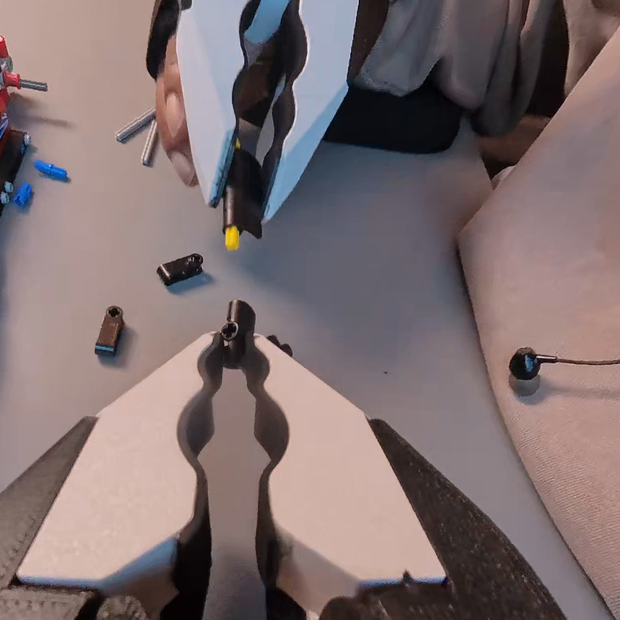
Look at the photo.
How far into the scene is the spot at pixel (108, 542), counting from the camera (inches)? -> Looks like 2.3 in.
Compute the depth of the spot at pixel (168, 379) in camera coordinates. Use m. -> Close to 0.102 m.
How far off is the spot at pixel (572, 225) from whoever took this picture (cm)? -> Estimated at 24.7 cm.
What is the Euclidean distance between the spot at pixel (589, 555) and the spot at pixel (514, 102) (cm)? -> Straight line: 32.9 cm.
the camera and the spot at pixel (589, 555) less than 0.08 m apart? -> No.
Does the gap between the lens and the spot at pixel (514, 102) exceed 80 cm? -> No.
